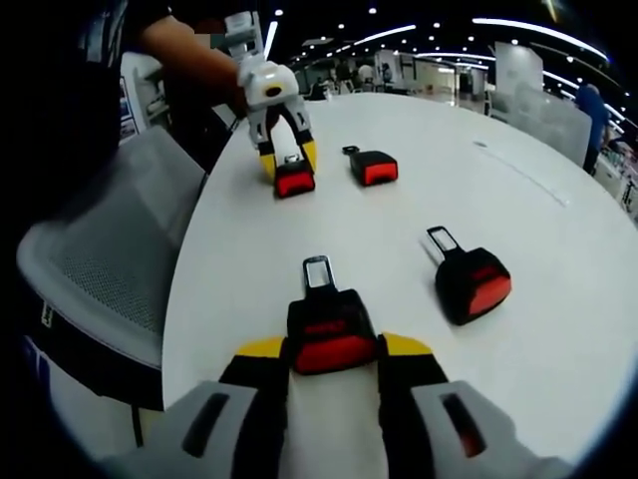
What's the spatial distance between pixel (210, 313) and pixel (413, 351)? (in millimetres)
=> Best guess: 157 mm.
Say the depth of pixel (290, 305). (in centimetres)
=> Approximately 13.5 cm.
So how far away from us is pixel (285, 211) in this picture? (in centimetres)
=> That's 24.5 cm.
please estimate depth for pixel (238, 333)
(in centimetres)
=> 14.0 cm.
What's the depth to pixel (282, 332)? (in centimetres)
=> Estimated at 13.8 cm.
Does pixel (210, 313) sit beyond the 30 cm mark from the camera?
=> no
